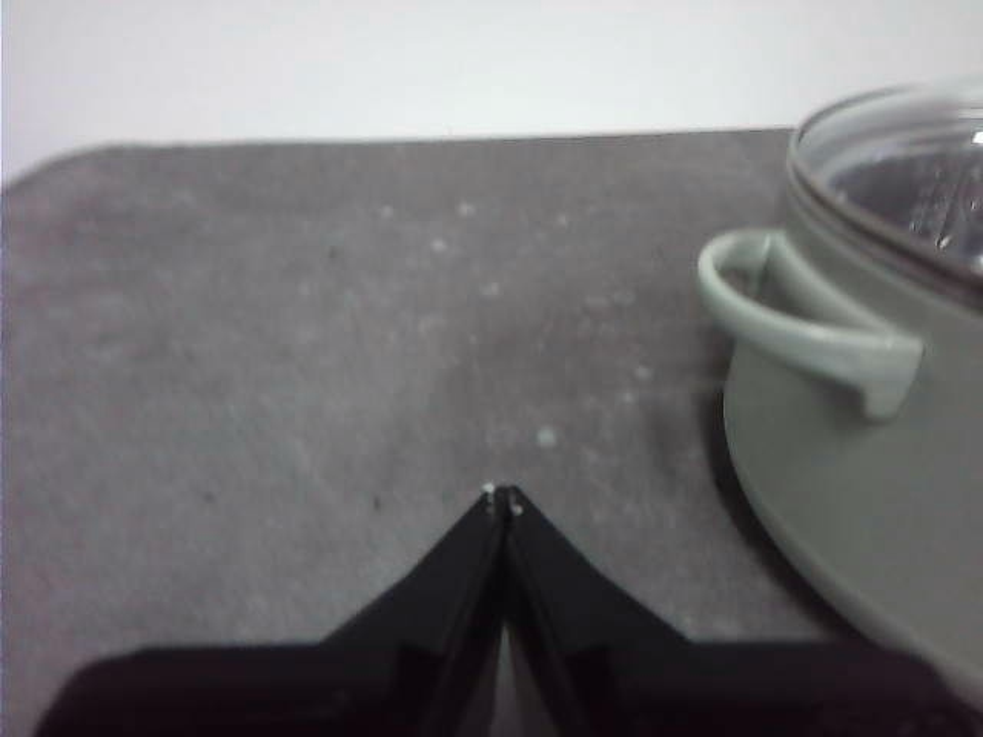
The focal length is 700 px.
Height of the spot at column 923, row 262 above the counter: 137mm
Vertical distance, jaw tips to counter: 119mm
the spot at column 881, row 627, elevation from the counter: 33mm
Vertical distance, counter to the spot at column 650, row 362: 0mm
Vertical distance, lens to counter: 217mm
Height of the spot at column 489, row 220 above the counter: 0mm
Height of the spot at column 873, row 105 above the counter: 140mm
